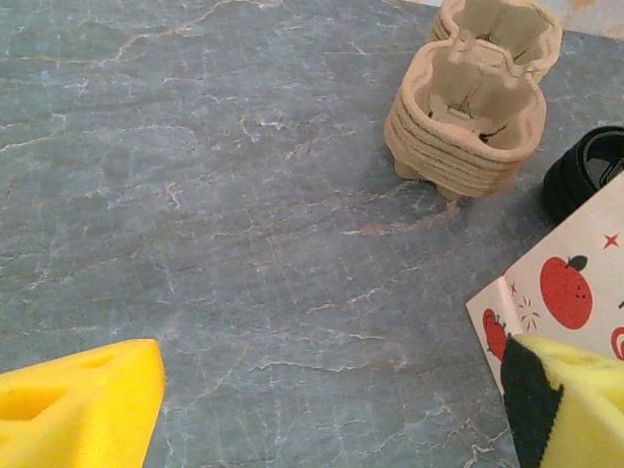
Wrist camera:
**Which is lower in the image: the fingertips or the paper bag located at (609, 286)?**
The fingertips.

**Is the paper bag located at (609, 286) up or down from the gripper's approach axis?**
Down.

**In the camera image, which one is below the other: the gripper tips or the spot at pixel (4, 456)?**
The spot at pixel (4, 456).

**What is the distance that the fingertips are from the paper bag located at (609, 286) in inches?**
6.7 inches.

